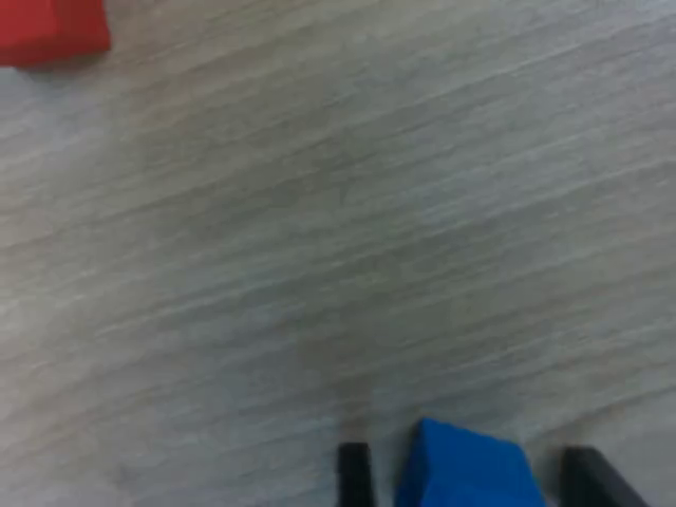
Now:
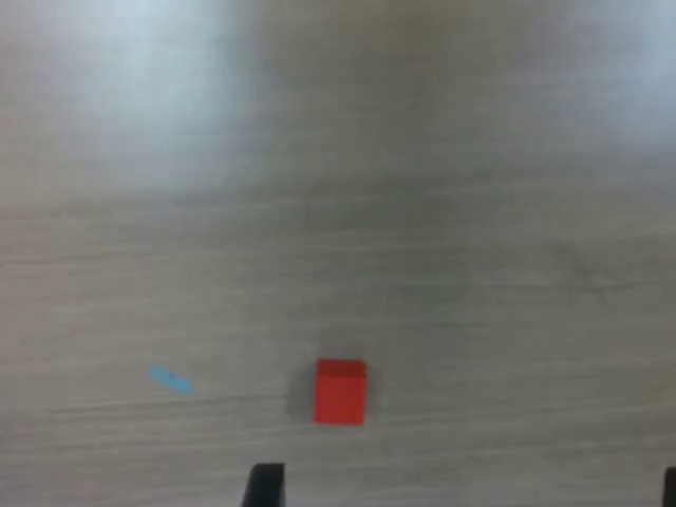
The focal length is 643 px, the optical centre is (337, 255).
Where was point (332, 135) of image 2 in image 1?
out of view
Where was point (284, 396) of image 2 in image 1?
out of view
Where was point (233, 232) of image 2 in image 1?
out of view
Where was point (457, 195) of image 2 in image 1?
out of view
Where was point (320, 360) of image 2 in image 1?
out of view
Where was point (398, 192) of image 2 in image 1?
out of view
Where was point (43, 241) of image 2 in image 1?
out of view
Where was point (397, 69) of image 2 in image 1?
out of view
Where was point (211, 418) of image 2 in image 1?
out of view
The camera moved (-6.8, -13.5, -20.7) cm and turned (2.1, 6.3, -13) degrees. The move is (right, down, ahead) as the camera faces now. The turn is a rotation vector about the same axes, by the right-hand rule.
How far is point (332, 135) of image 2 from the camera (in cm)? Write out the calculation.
Same point in image 1: out of view, so can't triangulate
Depth: about 32.5 cm
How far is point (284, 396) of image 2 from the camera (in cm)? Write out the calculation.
Same point in image 1: out of view, so can't triangulate
Depth: about 34.5 cm
